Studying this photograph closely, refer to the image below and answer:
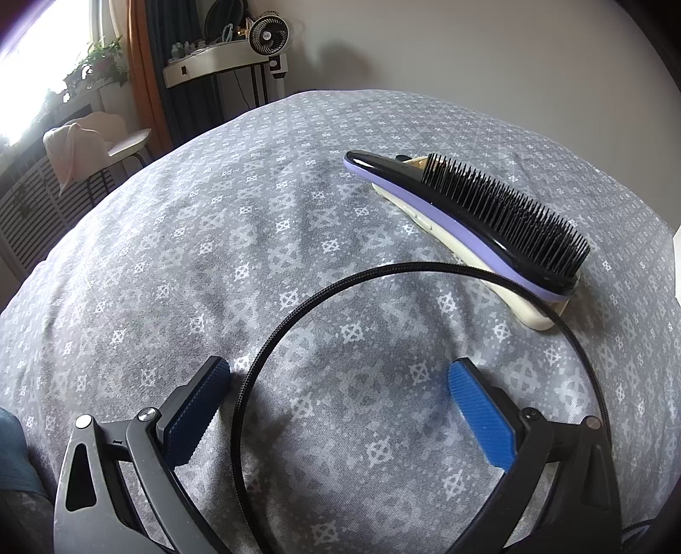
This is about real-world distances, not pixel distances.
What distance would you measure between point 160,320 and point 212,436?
87 mm

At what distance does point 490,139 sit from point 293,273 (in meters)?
0.376

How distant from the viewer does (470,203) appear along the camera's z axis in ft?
0.477

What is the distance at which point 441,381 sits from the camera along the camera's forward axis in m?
0.122

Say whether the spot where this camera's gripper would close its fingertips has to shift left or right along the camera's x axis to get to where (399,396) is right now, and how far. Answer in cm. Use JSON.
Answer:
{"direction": "right", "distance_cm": 3.0}

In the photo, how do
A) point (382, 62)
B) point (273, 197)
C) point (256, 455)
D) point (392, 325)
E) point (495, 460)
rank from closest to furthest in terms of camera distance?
point (495, 460) → point (256, 455) → point (392, 325) → point (273, 197) → point (382, 62)

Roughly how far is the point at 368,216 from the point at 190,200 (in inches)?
7.46

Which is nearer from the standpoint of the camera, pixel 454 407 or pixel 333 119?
pixel 454 407

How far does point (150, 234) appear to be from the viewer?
0.205 meters

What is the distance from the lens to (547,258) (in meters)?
0.111

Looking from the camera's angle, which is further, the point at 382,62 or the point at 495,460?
the point at 382,62

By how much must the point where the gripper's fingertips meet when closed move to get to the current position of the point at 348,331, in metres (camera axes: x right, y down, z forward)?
(0.005, -0.009, 0.010)

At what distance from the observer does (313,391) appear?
0.121 m

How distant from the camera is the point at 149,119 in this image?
122.4 centimetres

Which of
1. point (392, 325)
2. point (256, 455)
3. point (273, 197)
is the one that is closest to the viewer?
point (256, 455)

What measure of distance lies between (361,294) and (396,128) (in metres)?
0.289

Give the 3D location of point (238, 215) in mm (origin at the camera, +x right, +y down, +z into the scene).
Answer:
(-88, -59, 210)

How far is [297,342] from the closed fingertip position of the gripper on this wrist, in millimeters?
24

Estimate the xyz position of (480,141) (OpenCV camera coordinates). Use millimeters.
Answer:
(207, -209, 302)

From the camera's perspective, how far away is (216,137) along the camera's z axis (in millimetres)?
368

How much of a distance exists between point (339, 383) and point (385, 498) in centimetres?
6.3

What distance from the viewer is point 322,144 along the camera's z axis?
0.962 ft

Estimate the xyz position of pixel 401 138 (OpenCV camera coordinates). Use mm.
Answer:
(81, -191, 298)

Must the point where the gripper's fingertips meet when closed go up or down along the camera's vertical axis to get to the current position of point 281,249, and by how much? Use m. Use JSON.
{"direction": "up", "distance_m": 0.059}

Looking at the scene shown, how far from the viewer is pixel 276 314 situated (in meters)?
0.150

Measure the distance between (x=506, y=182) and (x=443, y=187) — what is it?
0.490 feet

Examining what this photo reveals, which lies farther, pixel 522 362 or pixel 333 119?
pixel 333 119
